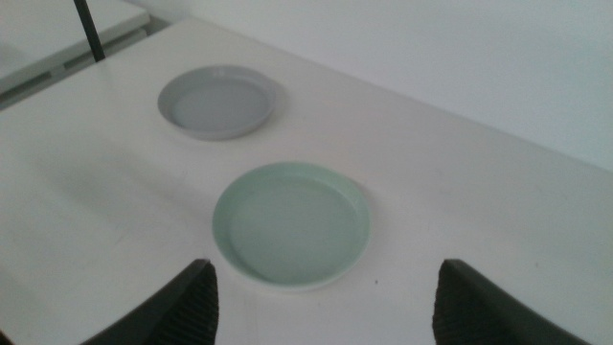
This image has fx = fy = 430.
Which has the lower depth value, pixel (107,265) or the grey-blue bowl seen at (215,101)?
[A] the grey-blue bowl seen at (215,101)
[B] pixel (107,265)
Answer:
[B]
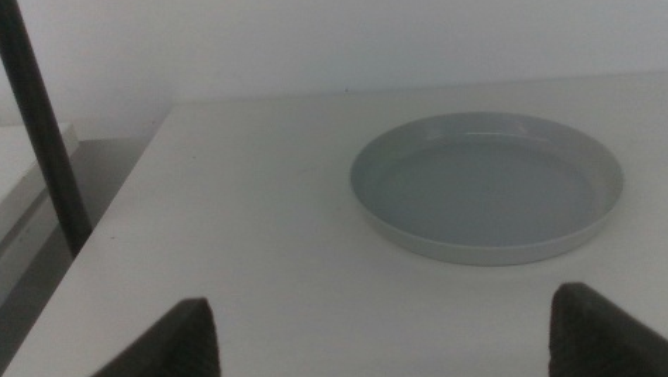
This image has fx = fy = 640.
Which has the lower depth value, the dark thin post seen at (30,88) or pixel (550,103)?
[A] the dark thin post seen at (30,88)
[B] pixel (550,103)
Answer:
[A]
